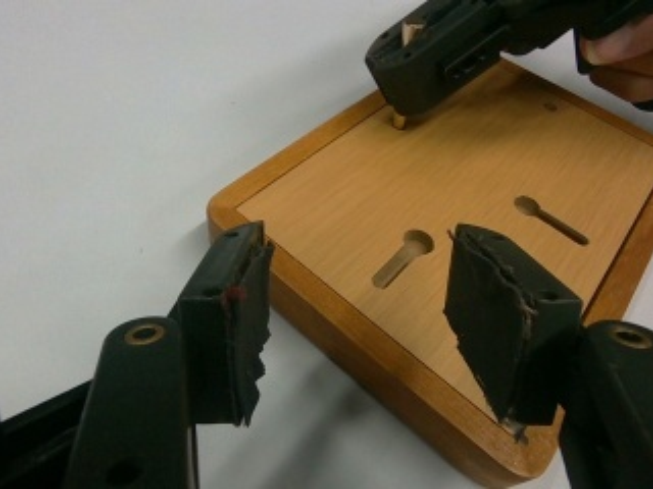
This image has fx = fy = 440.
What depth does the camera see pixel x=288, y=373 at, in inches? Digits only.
5.3
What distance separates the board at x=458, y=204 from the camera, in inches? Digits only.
6.2
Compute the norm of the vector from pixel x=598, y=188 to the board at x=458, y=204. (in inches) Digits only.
2.4
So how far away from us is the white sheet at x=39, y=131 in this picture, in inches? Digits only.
7.1
